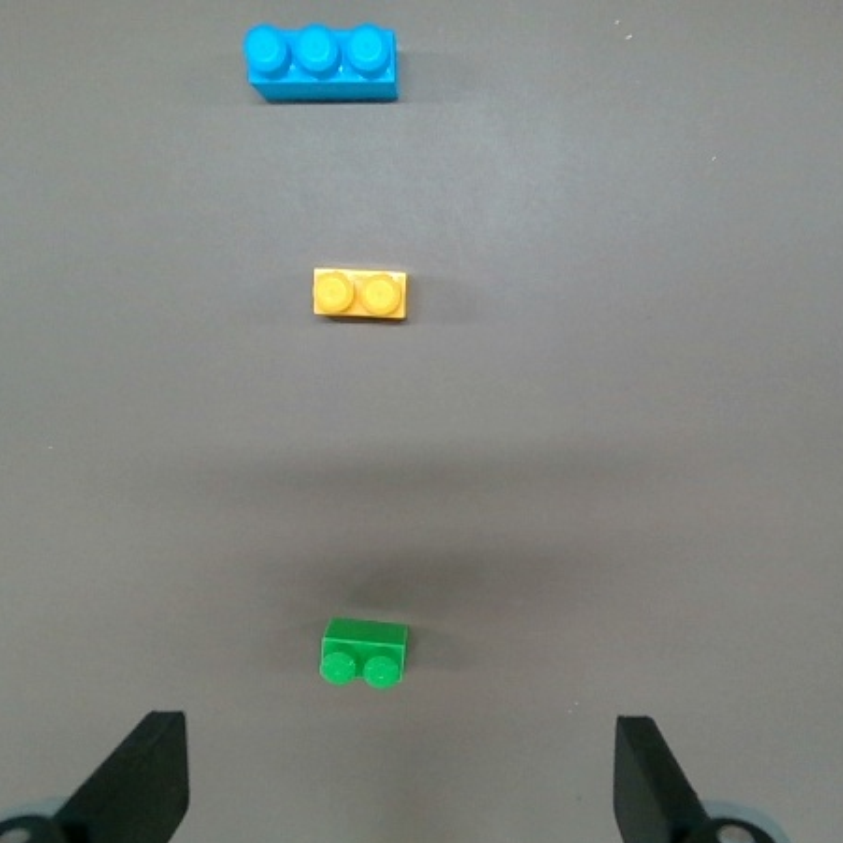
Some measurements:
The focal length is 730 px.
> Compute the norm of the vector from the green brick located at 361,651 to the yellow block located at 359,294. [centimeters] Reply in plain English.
approx 26.2 cm
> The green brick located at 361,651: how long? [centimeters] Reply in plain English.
6.4 cm, roughly.
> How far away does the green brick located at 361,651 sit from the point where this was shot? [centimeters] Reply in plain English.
The camera is 54.4 cm from the green brick located at 361,651.
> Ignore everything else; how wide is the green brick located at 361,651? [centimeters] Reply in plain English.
Around 4.5 cm, I'd say.
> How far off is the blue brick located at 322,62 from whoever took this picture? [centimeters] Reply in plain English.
Looks like 45.0 cm.
